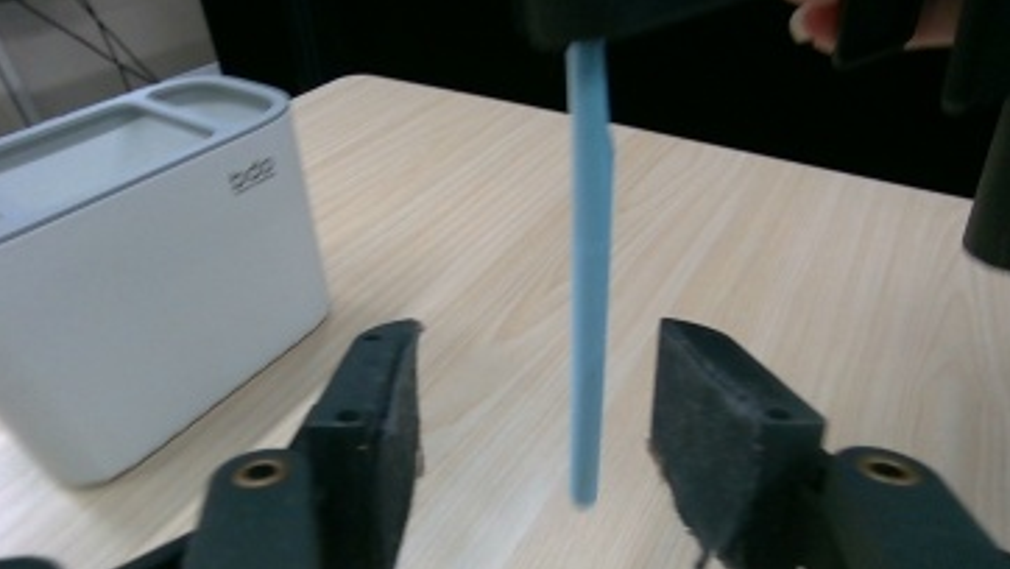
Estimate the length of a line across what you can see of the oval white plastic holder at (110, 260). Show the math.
Actual size: about 13.4 cm
Opposite edges: (64, 119), (172, 436)
Size in pixels = sqrt((172 - 64)^2 + (436 - 119)^2) = 335 px
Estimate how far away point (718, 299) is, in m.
0.324
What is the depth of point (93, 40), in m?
1.319
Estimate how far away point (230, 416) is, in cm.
26.7
